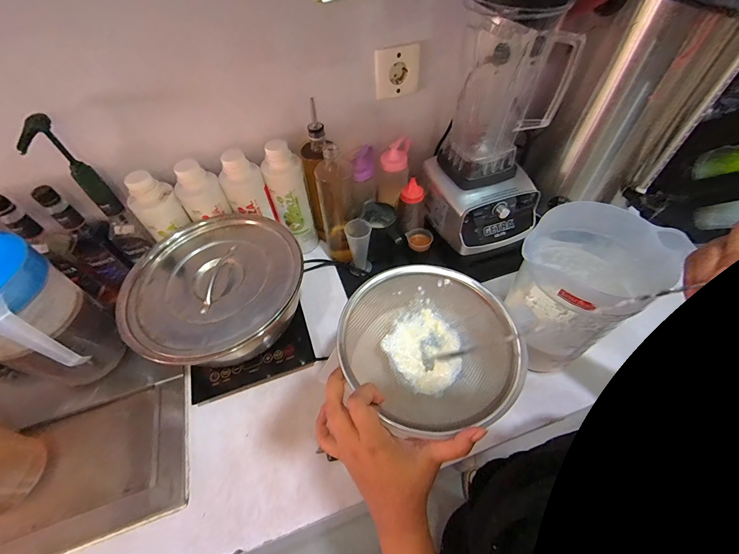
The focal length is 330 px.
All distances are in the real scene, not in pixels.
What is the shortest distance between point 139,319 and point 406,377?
16.20 inches

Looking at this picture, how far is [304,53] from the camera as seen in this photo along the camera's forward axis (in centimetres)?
56.3

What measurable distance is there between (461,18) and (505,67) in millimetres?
157

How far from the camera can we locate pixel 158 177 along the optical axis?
0.621 metres

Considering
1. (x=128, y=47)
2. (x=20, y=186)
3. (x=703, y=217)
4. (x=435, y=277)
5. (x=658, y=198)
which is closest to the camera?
(x=435, y=277)

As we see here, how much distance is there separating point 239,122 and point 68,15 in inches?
9.70

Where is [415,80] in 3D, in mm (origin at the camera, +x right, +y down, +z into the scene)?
(92, -389, 655)

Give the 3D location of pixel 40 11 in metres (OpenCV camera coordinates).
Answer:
(-0.436, -0.352, 0.438)

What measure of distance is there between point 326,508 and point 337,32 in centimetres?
74.9

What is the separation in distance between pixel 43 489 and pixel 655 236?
1.034 meters

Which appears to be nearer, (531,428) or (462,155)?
(531,428)

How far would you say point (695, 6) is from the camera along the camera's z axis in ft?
1.391

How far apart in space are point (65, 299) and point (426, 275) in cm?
57.5

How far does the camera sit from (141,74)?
0.525 metres

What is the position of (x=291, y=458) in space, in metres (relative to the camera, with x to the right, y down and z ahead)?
(-0.125, 0.292, 0.529)

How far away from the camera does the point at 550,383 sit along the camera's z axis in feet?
1.931

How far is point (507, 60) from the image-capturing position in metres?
0.653

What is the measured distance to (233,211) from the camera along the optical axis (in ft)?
2.126

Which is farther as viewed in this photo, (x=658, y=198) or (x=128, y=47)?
(x=658, y=198)

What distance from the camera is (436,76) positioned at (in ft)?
2.156

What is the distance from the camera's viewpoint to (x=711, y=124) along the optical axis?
62.5 centimetres

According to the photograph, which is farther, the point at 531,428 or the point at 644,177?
the point at 644,177

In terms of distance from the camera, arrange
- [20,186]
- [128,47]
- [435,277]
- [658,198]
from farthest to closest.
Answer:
[658,198]
[20,186]
[128,47]
[435,277]
